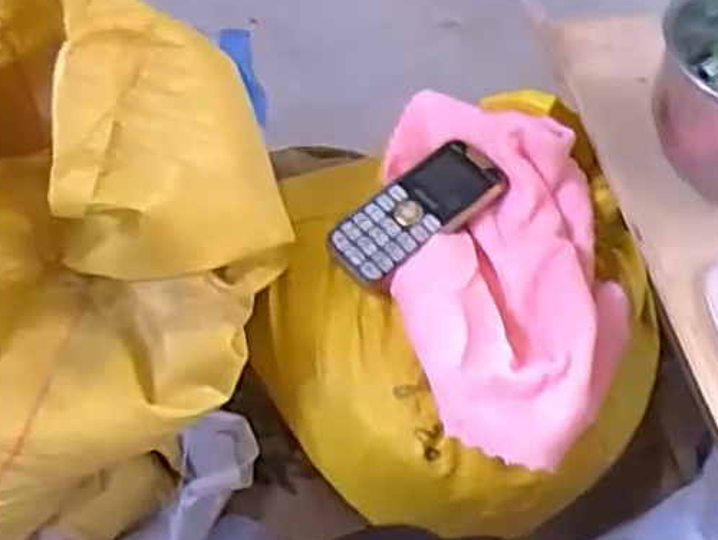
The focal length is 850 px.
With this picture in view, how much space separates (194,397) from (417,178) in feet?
0.675

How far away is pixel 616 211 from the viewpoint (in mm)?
586

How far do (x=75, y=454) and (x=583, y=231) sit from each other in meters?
0.350

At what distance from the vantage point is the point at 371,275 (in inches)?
21.89

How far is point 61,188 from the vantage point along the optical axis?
0.464 m

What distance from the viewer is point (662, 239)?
0.529 meters

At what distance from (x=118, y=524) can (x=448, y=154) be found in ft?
1.160

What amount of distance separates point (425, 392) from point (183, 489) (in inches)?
7.52

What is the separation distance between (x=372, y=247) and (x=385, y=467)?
141 mm

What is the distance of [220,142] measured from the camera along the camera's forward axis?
20.37 inches

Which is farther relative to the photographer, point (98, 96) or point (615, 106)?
point (615, 106)

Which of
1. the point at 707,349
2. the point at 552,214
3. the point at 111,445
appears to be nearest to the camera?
the point at 707,349

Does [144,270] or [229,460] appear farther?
[229,460]

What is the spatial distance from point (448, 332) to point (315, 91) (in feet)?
3.921

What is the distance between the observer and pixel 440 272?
0.543 metres

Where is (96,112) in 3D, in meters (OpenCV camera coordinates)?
(-0.144, -0.087, 0.472)

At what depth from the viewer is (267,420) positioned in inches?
25.44

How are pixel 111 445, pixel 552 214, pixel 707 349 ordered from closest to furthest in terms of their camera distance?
pixel 707 349
pixel 111 445
pixel 552 214

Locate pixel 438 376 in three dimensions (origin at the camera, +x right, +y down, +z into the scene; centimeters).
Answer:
(4.8, 6.4, 51.2)

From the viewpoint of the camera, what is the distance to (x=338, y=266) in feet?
1.875

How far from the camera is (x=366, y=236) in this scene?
1.857ft

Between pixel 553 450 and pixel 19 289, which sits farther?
pixel 19 289

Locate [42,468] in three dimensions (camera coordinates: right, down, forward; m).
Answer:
(-0.180, 0.112, 0.504)
